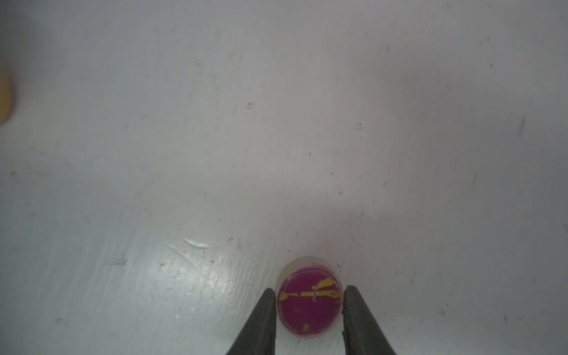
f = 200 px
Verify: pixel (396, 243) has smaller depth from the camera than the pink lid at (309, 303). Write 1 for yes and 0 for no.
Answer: 0
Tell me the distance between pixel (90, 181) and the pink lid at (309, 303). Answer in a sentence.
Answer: The segment joining pixel (90, 181) and the pink lid at (309, 303) has a length of 11.3 centimetres.
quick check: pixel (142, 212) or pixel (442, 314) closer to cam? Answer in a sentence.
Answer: Comparing how far pixel (142, 212) and pixel (442, 314) are from the camera, the nearer is pixel (142, 212).
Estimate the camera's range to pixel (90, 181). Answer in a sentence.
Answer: Looking through the camera, pixel (90, 181) is about 9.2 centimetres away.
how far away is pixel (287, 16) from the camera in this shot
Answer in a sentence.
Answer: In camera coordinates, pixel (287, 16) has a depth of 10.3 centimetres.
